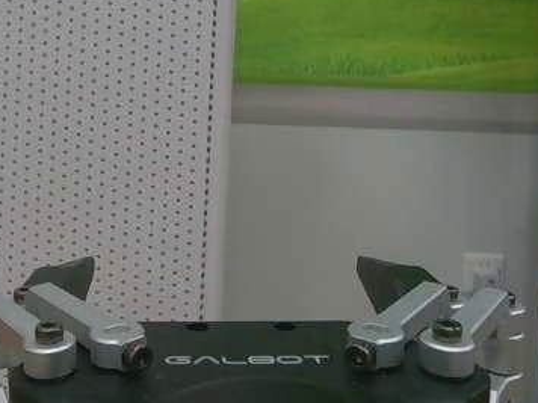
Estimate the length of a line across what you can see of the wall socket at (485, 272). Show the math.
Real size: about 8.8 cm
Opposite edges: (463, 272), (505, 272)
Size in the image = 505 - 463 = 42 px
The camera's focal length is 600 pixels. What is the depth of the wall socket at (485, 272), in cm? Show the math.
Distance = focal length * real size / size in the image = 600 * 8.8 / 42 = 125.7 cm
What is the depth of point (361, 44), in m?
1.251
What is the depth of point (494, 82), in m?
1.240
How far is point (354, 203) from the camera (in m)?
1.256
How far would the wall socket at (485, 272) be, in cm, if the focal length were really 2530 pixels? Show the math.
Distance = focal length * real size / size in the image = 2530 * 8.8 / 42 = 530.1 cm
